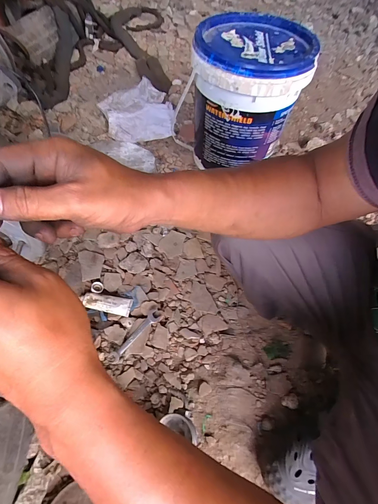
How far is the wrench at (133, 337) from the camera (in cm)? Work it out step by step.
Edge pixels: (109, 360), (160, 311)
Physical size across the view ~ 16.6 cm
Apparent size = sqrt((160 - 109)**2 + (360 - 311)**2) = 71 px
Focal length ~ 260 px
Distance from the camera = focal length * physical size / apparent size = 260 * 16.6 / 71 = 60.8 cm
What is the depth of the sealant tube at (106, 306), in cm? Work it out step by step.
Edge pixels: (80, 299), (131, 308)
Physical size across the view ~ 12.6 cm
Apparent size = sqrt((131 - 80)**2 + (308 - 299)**2) = 52 px
Distance from the camera = focal length * physical size / apparent size = 260 * 12.6 / 52 = 63.0 cm
